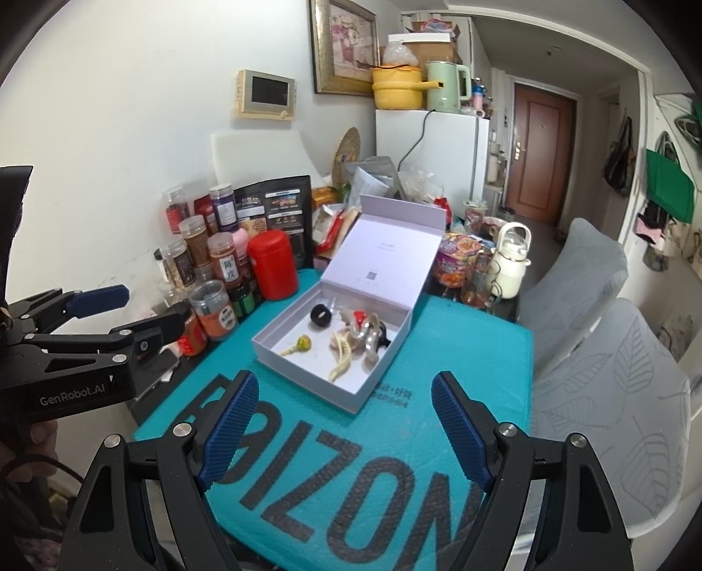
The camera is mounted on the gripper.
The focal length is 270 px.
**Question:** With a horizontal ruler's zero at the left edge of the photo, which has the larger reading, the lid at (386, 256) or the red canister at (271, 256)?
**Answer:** The lid.

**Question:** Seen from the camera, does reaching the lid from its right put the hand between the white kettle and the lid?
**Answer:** Yes.

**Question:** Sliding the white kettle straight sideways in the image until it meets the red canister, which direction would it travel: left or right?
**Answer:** Left.

